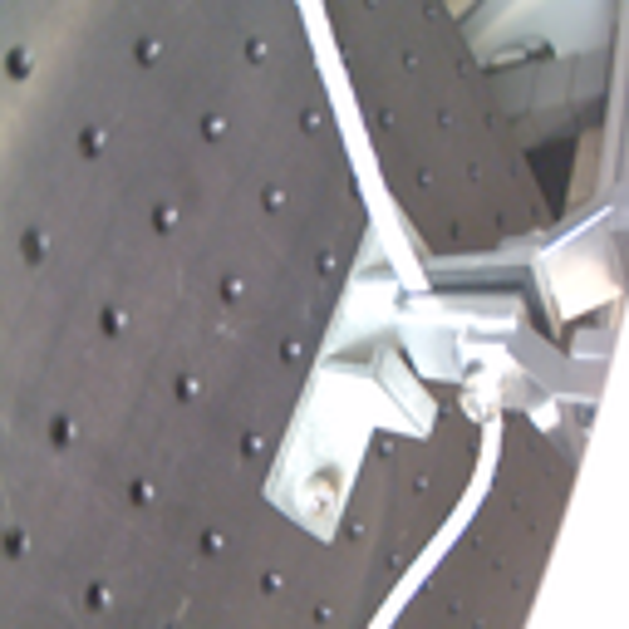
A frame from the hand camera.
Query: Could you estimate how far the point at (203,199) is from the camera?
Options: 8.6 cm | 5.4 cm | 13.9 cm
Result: 13.9 cm
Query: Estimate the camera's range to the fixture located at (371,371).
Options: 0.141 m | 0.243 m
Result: 0.141 m
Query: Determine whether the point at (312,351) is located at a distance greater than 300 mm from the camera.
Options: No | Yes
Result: No
